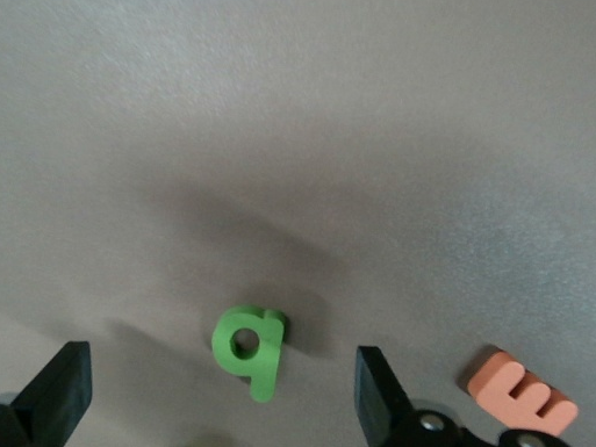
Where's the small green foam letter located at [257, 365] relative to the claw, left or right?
Right
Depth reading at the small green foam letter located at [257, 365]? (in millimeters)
Roughly 159 millimeters
